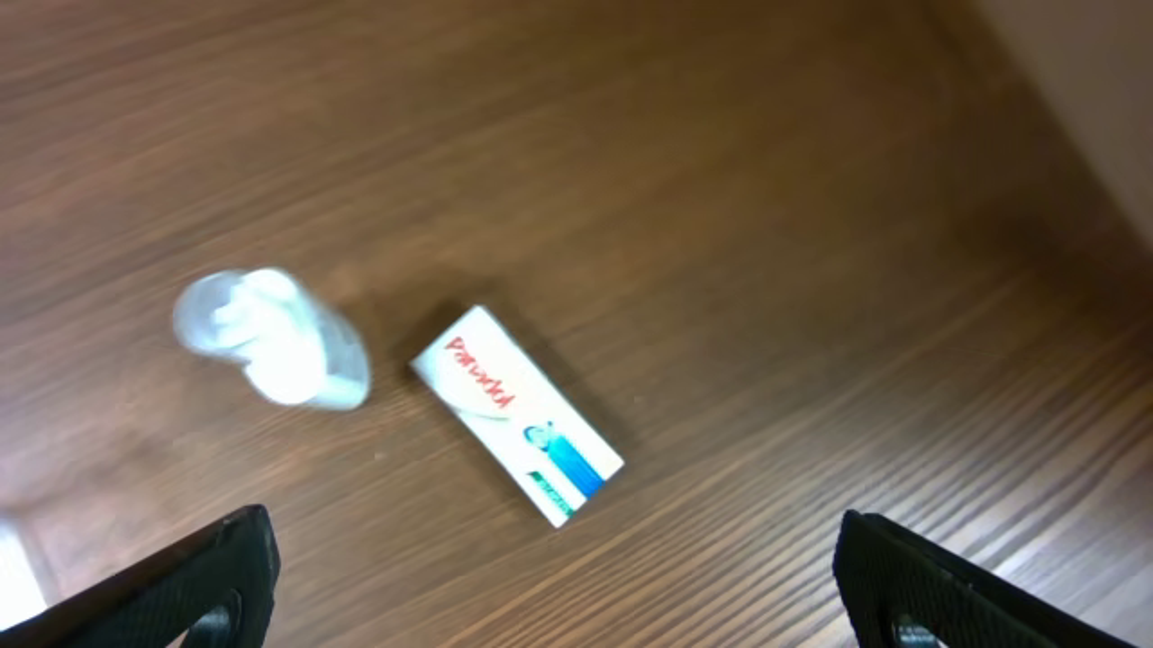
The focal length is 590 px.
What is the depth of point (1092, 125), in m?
0.430
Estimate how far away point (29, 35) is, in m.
0.360
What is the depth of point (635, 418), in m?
0.351
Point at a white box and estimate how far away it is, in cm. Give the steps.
Pixel: (501, 396)
Endpoints: (444, 334), (589, 494)
Span in the image = √((589 - 444)² + (494 - 334)²) = 216 px
Real span ≈ 11.8 cm
Depth = focal length · real span / span in the image = 590 · 11.8 / 216 = 32.2 cm
